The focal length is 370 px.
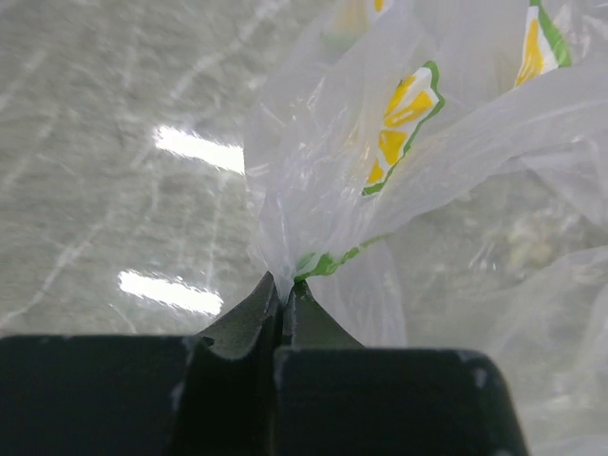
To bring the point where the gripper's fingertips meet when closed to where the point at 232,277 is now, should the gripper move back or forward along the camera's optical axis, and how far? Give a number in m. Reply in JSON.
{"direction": "forward", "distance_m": 0.138}

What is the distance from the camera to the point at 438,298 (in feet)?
0.999

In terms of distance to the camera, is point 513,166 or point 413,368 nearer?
point 413,368

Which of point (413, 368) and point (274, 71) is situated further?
point (274, 71)

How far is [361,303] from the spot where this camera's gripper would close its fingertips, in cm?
15.7

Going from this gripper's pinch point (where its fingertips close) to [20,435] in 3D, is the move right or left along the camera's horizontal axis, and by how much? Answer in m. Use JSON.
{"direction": "left", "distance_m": 0.016}

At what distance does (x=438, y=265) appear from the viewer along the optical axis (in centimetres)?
30.3

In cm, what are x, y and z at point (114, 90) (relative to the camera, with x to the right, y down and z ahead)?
(-13.9, -10.3, 27.2)

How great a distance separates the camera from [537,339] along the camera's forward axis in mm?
314

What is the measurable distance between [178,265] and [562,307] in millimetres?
322

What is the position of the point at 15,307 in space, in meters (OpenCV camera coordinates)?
(-0.212, 0.057, 0.272)

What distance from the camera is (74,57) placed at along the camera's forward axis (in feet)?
0.881

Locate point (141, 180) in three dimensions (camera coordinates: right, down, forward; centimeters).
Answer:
(-12.1, -3.8, 27.7)

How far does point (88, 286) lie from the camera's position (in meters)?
0.277

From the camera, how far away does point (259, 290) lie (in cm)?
11.5

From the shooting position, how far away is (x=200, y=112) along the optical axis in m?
0.279

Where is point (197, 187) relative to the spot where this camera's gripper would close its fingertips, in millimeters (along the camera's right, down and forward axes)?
(-74, -50, 132)

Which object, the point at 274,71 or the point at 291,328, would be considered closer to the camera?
the point at 291,328

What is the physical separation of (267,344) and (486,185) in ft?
0.936

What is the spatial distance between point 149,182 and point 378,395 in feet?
0.917

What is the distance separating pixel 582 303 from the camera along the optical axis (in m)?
0.317

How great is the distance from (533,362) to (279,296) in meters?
0.303

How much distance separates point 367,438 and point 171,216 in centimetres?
27.4

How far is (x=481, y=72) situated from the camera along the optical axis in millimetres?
283

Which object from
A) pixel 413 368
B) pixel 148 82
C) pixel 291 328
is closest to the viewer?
pixel 413 368

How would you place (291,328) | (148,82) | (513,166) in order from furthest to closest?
1. (513,166)
2. (148,82)
3. (291,328)

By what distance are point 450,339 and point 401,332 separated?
0.144 feet
